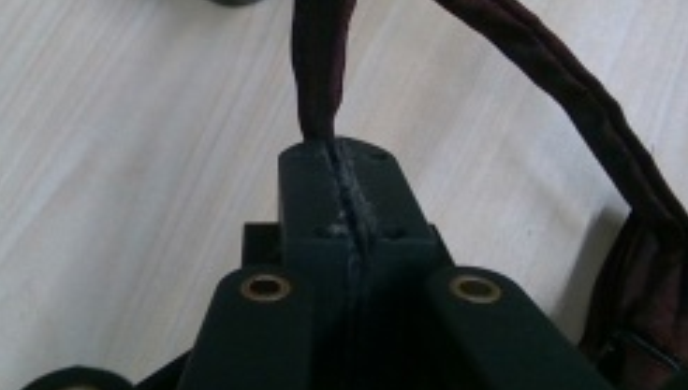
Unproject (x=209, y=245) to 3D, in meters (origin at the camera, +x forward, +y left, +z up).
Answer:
(0.201, 0.045, -0.017)

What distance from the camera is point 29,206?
195mm

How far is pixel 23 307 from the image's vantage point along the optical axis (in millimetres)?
191

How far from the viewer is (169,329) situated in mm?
196

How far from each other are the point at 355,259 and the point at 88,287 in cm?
14.2

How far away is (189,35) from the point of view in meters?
0.208

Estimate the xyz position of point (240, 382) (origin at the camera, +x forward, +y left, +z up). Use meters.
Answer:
(0.059, 0.010, -0.018)

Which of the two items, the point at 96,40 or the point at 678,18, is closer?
the point at 96,40

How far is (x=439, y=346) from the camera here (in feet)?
0.240

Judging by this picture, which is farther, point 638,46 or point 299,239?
point 638,46

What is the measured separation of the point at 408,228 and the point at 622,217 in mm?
160

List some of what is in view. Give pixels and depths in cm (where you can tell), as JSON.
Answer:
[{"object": "bow", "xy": [678, 290], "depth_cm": 21.2}, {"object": "strap", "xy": [498, 37]}]

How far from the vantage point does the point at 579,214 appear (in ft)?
0.718

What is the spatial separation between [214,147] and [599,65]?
140 mm

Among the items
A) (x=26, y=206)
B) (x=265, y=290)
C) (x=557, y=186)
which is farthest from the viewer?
(x=557, y=186)

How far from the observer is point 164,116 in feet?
0.669

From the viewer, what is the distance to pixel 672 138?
0.743ft

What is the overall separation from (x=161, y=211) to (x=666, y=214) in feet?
0.550
